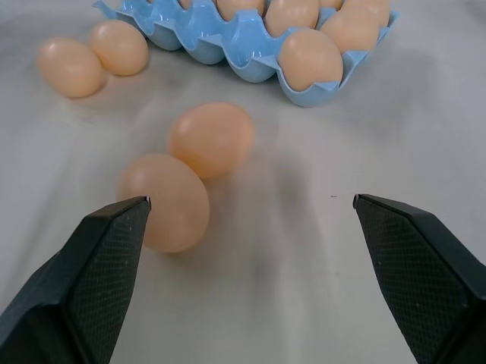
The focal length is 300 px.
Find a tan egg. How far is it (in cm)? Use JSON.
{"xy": [211, 136], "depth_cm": 15.9}
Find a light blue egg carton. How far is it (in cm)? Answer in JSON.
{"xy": [241, 41], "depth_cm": 24.2}
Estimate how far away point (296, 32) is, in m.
0.208
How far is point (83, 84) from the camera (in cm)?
21.9
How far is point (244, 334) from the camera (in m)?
0.122
